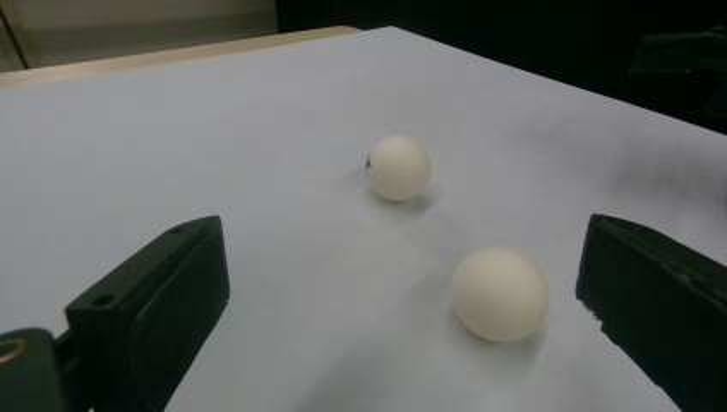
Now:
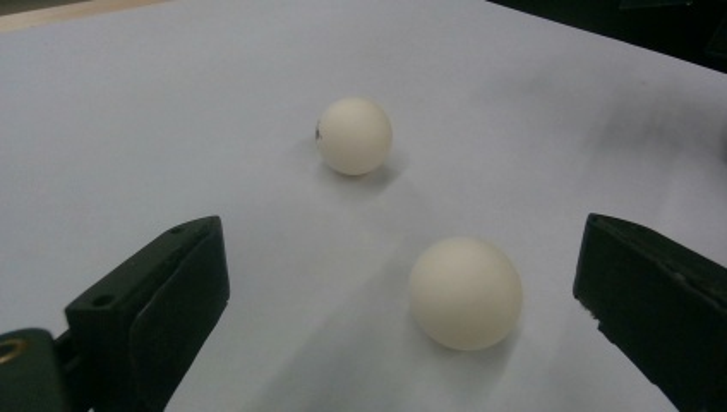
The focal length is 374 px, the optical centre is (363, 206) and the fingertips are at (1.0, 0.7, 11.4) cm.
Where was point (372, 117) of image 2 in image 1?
[416, 152]
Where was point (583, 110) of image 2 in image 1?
[598, 159]
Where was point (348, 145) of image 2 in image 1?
[396, 173]
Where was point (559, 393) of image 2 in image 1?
[582, 385]
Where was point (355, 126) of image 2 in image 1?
[402, 158]
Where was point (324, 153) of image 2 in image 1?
[373, 180]
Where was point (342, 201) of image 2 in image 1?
[384, 222]
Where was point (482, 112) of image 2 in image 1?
[507, 155]
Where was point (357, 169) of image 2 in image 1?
[401, 194]
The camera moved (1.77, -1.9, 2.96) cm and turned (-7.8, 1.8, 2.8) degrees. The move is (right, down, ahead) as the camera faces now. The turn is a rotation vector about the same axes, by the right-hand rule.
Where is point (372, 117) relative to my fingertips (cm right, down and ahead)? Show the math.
Same point in image 1: (416, 152)
Lens distortion: small
With the camera's turn undone = (416, 152) rotated by (7.8, -1.8, -2.8) degrees = (401, 97)
Parallax in x = 401 - 372 = 29 px
Pixels from centre = 401 - 363 = 38 px
Depth = (focal length * move right - pixels from centre * move ahead) / parallax = (374 * 1.77 - 38 * 2.96) / 29 = (661.98 - 112.48) / 29 = 549.5 / 29 = 18.9 cm
Right of the camera = (x - centre x) * depth / focal length = (372 - 363) * 18.9 / 374 = 0.5 cm
Down from the camera = (y - centre y) * depth / focal length = (117 - 206) * 18.9 / 374 = -4.5 cm
From the fingertips = (right, down, depth) - fingertips = (0.5, -4.5, 18.9) - (1.0, 0.7, 11.4) = (-0.5, -5.2, 7.5) cm
Is that point where the fingertips would close? no
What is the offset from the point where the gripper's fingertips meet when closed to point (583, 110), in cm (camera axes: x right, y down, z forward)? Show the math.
Same point in image 1: (598, 159)
Lens distortion: small
With the camera's turn undone = (598, 159) rotated by (7.8, -1.8, -2.8) degrees = (585, 96)
Parallax in y = 96 - 110 = -14 px
Pixels from centre = 96 - 206 = -110 px
Depth = (focal length * move down - pixels from centre * move ahead) / parallax = (374 * (-1.9) - (-110) * 2.96) / (-14) = (-710.6 - (-325.6)) / (-14) = -385 / (-14) = 27.5 cm
Right of the camera: about 16.4 cm
Down from the camera: about -7.1 cm
From the fingertips = (right, down, depth) - fingertips = (16.4, -7.1, 27.5) - (1.0, 0.7, 11.4) = (15.4, -7.8, 16.1) cm
Is that point where the fingertips would close? no
